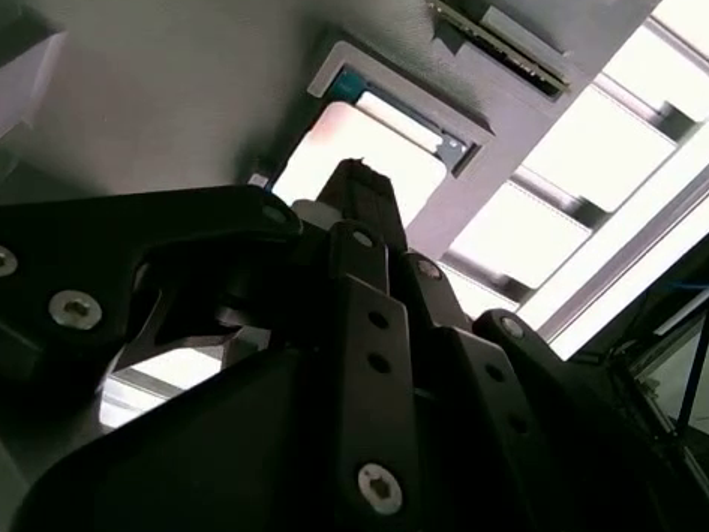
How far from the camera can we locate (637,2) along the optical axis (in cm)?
16.9

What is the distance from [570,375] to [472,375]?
3.1cm

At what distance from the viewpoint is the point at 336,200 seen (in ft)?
0.486

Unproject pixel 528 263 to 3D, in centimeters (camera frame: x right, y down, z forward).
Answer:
(6.5, -0.1, 22.8)

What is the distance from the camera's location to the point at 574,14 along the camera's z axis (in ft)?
0.557

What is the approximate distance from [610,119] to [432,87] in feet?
0.204

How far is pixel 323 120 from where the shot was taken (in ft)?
0.555

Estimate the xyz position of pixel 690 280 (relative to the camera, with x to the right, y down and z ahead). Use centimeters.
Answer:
(65.0, 2.8, 119.9)

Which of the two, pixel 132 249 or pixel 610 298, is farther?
pixel 610 298

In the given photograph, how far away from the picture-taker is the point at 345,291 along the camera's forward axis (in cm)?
9.8

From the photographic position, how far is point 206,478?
2.54 inches

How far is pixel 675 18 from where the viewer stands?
180 millimetres

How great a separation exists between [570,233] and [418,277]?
0.117 meters

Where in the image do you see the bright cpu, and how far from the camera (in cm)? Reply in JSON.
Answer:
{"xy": [415, 174], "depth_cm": 18.1}

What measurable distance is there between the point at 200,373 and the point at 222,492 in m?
0.192

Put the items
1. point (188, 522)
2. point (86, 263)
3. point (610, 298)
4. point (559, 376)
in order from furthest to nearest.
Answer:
1. point (610, 298)
2. point (559, 376)
3. point (86, 263)
4. point (188, 522)

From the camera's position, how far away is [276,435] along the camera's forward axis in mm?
75

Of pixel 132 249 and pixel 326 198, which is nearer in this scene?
pixel 132 249
